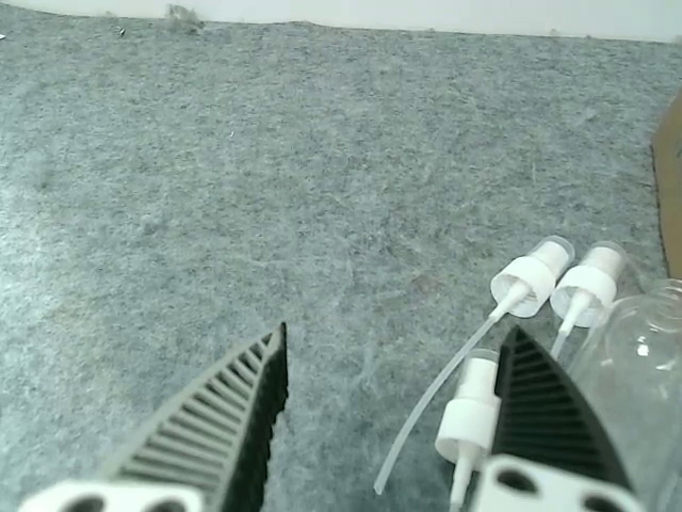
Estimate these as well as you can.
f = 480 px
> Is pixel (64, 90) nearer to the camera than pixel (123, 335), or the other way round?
pixel (123, 335)
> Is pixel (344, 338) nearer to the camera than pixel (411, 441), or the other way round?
pixel (411, 441)
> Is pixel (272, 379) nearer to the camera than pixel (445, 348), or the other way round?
pixel (272, 379)
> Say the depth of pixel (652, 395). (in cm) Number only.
19.5
